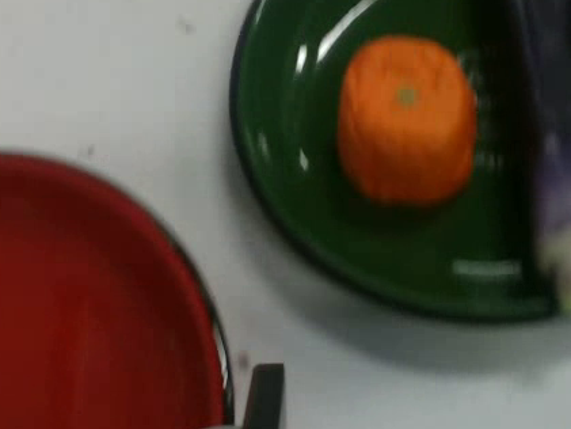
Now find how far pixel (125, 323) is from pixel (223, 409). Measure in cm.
~6.7 centimetres
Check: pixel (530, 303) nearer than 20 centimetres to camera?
no
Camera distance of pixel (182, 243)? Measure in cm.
~37.2 centimetres
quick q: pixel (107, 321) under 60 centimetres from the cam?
yes
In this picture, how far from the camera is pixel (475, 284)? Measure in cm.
~33.7 centimetres
